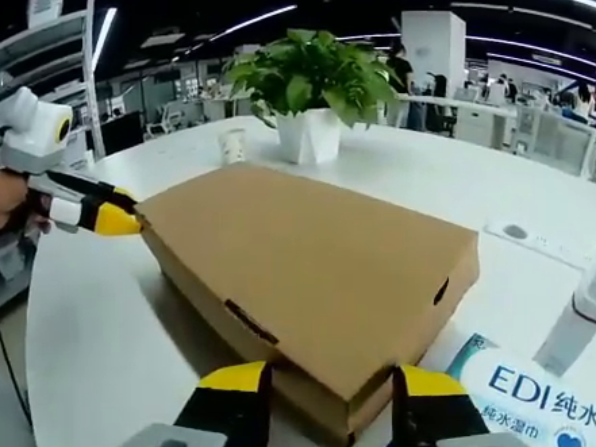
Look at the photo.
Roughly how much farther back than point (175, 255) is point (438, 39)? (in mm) 3896 mm
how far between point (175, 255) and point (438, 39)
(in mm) 5871 mm
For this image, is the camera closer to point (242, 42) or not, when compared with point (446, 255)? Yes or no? No
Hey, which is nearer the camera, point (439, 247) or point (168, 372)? Point (439, 247)
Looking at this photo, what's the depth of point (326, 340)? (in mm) 107 mm
